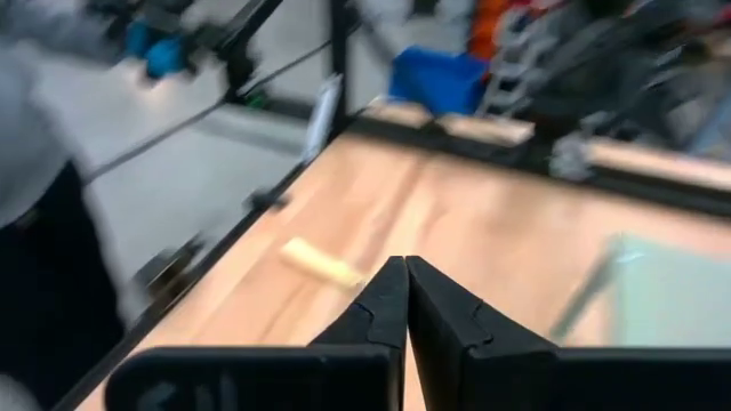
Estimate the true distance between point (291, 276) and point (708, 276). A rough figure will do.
15 in
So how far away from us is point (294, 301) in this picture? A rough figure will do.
16 in
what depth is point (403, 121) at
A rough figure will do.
28 in
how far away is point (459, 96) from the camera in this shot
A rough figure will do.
85 in
